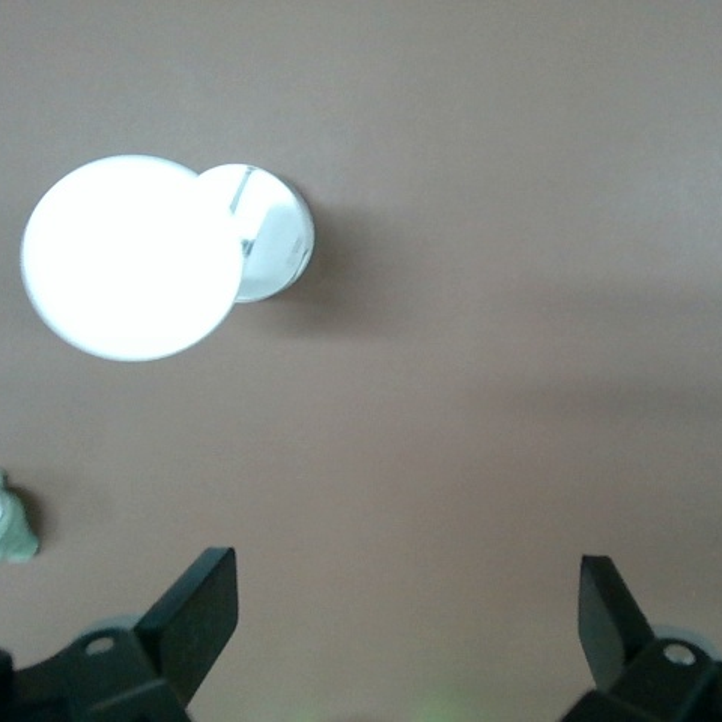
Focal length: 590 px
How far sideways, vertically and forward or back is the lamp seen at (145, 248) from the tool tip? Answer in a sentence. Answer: The lamp seen at (145, 248) is 6.3 inches to the left, 4.5 inches up and 6.9 inches forward.
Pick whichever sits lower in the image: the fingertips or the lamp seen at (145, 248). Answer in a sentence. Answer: The fingertips are lower in the image.
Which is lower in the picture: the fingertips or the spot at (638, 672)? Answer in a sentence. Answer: The spot at (638, 672) is lower in the picture.
